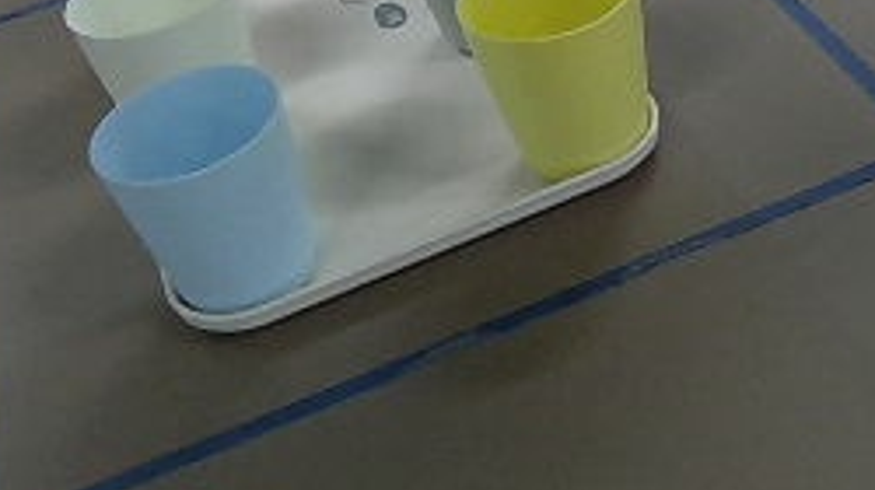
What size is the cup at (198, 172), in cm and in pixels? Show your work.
Physical span ≈ 9.8 cm
Edges: (168, 81), (244, 307)
Span in the image = √((244 - 168)² + (307 - 81)²) = 238 px
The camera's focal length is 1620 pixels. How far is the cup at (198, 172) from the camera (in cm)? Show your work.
Distance from the camera = focal length × physical span / span in the image = 1620 × 9.8 / 238 = 66.7 cm
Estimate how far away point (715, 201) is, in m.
0.67
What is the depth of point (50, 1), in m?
0.93
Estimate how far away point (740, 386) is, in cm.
58.1
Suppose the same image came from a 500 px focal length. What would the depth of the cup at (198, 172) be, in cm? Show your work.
Distance from the camera = focal length × physical span / span in the image = 500 × 9.8 / 238 = 20.6 cm
